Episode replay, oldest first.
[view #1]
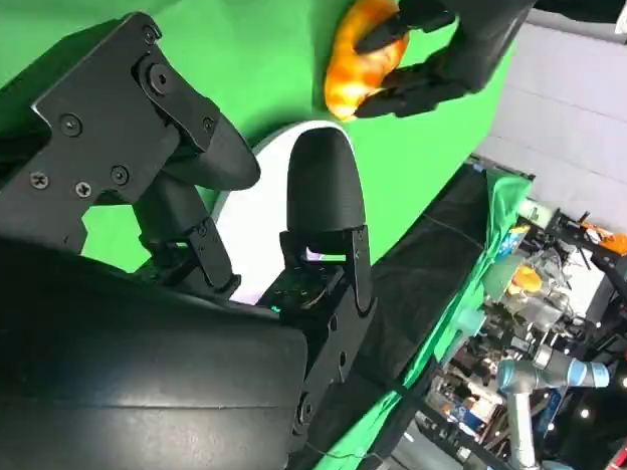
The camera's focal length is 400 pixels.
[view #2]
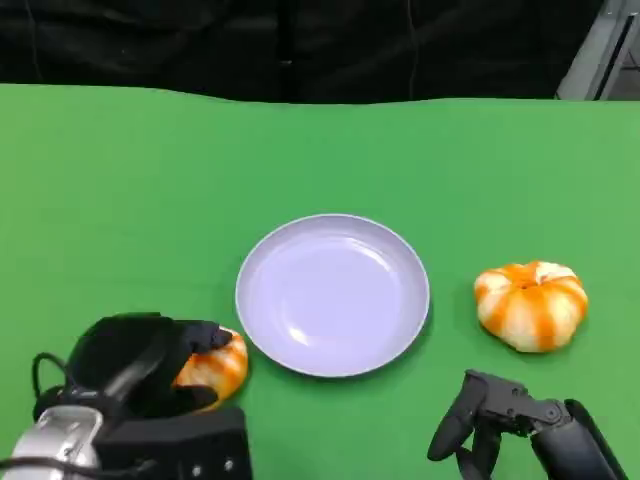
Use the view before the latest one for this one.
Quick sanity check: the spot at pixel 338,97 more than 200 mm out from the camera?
Yes.

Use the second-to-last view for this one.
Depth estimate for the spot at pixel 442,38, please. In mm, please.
432 mm.

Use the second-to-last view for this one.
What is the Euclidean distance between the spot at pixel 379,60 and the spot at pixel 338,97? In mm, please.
40 mm.

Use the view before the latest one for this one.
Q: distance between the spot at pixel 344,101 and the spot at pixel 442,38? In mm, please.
204 mm.

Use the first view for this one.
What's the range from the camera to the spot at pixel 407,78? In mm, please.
279 mm.

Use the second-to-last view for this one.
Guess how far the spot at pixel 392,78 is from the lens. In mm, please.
292 mm.

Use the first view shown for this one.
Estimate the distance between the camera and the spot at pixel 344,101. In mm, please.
309 mm.

